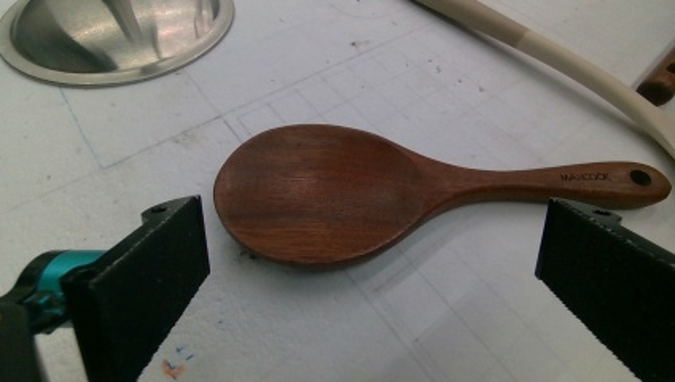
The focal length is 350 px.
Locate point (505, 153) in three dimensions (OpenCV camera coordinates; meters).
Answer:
(0.091, -0.020, 0.188)

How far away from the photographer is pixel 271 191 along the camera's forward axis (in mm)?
152

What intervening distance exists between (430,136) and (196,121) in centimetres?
12.9

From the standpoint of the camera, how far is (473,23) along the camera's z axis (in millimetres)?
241

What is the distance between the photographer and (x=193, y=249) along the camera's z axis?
89 millimetres

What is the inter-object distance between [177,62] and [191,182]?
92 millimetres

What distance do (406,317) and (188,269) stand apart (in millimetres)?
88

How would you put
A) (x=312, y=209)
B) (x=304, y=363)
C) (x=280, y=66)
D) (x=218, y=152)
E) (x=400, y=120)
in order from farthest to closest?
(x=280, y=66) → (x=400, y=120) → (x=218, y=152) → (x=312, y=209) → (x=304, y=363)

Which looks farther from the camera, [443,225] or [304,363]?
[443,225]

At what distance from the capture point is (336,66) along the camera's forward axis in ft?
0.73

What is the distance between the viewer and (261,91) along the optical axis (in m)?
0.20

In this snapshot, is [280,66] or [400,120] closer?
[400,120]

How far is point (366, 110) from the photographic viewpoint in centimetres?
20.1

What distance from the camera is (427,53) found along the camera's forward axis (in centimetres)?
23.4

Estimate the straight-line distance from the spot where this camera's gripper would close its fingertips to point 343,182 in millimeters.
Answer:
46

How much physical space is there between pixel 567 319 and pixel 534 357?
0.077 feet

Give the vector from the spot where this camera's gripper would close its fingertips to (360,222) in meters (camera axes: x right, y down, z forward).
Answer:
(0.000, 0.006, 0.033)

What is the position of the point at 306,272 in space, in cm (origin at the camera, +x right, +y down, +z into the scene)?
(-1.3, 3.4, 14.5)

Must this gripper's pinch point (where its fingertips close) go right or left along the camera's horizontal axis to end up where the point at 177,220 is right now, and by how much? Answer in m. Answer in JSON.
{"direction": "left", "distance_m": 0.048}

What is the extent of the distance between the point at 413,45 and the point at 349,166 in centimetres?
12.7

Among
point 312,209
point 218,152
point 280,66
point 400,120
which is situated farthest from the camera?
point 280,66

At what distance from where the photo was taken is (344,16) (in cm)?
25.4

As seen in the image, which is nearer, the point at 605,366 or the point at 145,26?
the point at 605,366

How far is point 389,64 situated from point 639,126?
155 millimetres

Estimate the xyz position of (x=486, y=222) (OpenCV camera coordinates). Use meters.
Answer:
(0.070, 0.015, 0.164)

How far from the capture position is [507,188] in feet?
0.53

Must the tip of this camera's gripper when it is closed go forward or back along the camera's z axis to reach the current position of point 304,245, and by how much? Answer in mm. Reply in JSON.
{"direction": "forward", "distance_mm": 24}
